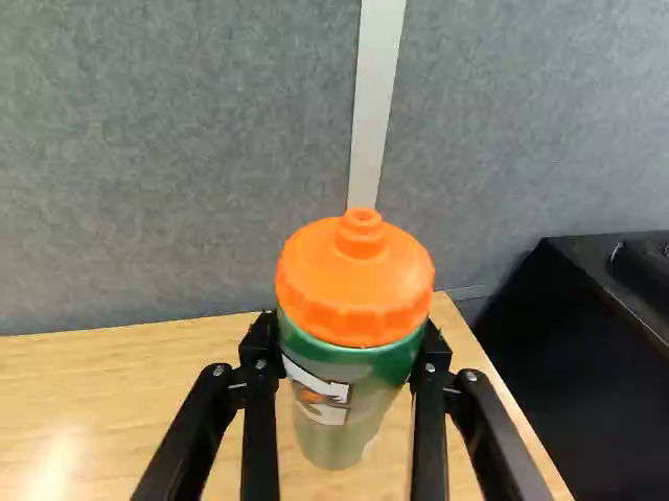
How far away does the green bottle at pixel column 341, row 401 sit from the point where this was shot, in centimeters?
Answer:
~11.3 cm.
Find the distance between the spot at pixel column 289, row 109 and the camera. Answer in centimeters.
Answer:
~26.2 cm.
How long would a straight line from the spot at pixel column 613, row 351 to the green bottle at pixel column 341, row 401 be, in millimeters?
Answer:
~468 mm.
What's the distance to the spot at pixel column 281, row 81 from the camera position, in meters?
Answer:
~0.246 m.
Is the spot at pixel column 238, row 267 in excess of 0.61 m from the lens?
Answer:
No.
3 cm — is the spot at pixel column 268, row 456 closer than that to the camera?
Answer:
No.
